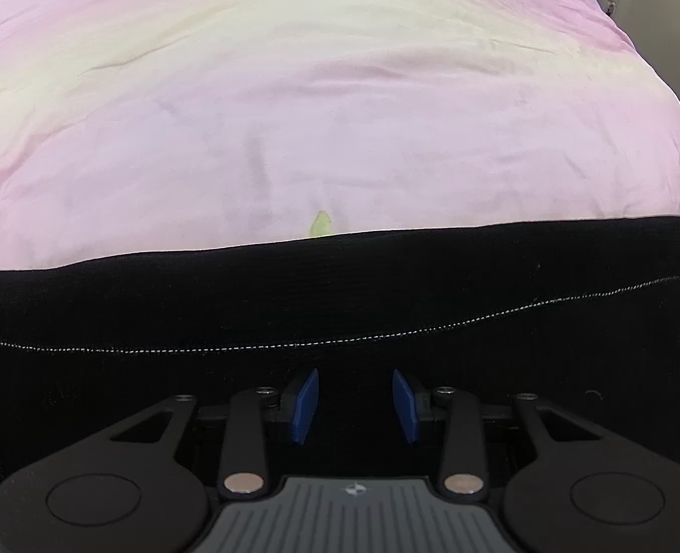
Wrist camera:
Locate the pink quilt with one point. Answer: (303, 101)
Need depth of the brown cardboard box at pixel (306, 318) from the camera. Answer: Not found.
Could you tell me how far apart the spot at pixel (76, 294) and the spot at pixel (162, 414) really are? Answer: Roughly 10.0 centimetres.
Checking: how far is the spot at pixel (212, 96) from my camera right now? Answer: Roughly 23.6 centimetres.
